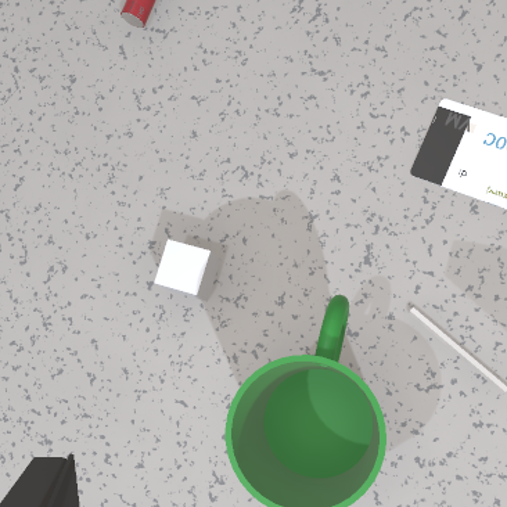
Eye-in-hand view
> How far left or right of the fingertips is the block at <187, 270>? Use cm.
Left 4.7 cm
> Sideways move to line up with the mug at <308, 428>, please. Use cm.
Right 3.0 cm
> What advance is still needed to bring the fingertips level with the card? Use cm.
Around 32.0 cm
